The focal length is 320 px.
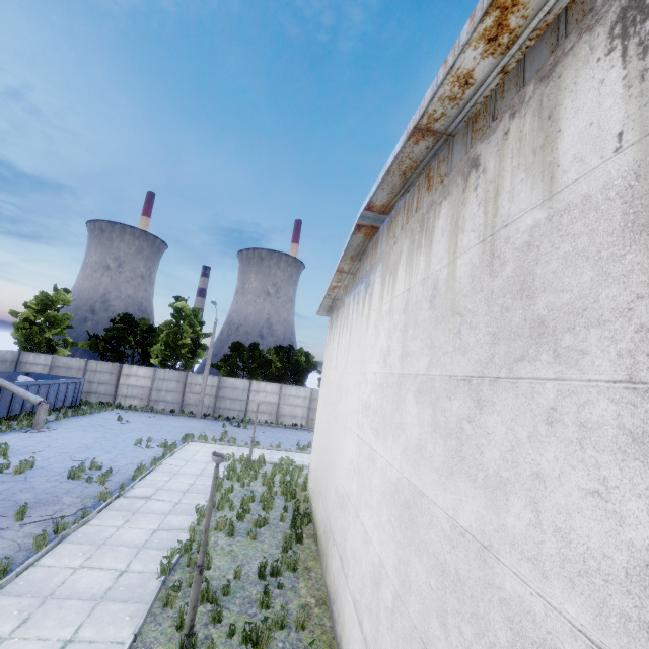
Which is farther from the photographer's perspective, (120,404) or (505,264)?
(120,404)

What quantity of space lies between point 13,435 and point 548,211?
77.9 feet

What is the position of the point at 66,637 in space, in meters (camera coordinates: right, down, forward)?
(-4.57, 5.54, 5.75)

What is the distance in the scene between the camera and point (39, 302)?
2992 cm

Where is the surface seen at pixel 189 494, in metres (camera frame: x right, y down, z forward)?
(-5.18, 6.50, 12.42)

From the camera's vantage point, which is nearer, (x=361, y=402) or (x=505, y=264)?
(x=505, y=264)

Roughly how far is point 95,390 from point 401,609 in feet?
108

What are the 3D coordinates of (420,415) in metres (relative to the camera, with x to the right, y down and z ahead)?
(1.23, 1.16, 4.15)

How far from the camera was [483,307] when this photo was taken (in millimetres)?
3139

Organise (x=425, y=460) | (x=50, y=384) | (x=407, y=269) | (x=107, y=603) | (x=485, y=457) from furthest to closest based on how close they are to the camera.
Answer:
1. (x=50, y=384)
2. (x=107, y=603)
3. (x=407, y=269)
4. (x=425, y=460)
5. (x=485, y=457)

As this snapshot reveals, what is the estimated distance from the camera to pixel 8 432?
17141mm

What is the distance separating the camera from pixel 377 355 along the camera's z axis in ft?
21.2

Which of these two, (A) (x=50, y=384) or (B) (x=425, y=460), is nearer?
(B) (x=425, y=460)

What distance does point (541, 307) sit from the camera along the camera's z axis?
7.91ft

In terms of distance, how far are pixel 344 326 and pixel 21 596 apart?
969 cm

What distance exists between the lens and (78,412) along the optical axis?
910 inches

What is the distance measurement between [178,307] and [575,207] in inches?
1352

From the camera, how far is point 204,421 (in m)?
27.4

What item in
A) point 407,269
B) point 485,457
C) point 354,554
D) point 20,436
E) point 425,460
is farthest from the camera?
point 20,436

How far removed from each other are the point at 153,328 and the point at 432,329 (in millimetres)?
36437

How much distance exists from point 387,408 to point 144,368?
3001 cm

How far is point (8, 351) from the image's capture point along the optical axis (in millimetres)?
27266

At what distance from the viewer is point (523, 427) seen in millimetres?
2404
